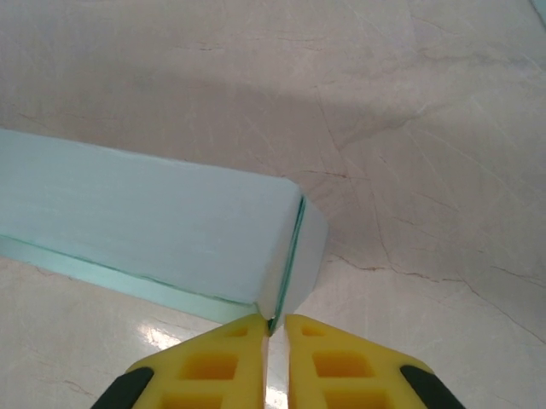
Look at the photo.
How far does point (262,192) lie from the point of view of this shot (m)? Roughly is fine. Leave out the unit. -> 0.10
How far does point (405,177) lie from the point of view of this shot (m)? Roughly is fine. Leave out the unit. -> 0.18
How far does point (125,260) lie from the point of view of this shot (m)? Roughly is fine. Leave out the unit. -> 0.09
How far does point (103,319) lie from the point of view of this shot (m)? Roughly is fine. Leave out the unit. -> 0.22
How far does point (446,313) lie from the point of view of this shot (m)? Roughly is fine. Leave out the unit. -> 0.17
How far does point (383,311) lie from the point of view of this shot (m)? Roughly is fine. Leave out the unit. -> 0.18
